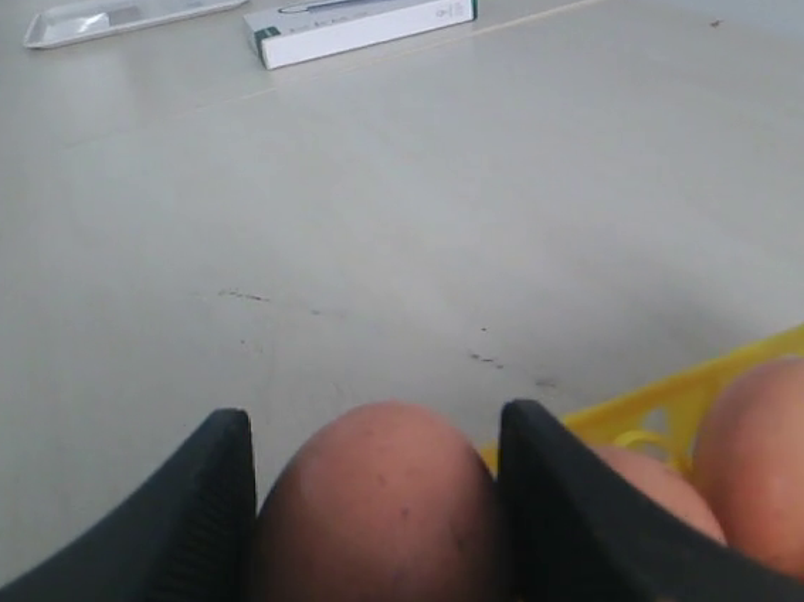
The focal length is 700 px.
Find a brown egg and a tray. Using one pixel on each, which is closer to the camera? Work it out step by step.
Brown egg: at (382, 534), depth ≈ 9.6 cm
Tray: at (138, 7), depth ≈ 83.6 cm
Compare the depths: 9.6 < 83.6
Closer to the camera: brown egg
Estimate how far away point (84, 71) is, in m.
0.668
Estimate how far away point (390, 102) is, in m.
0.503
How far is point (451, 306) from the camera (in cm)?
30.4
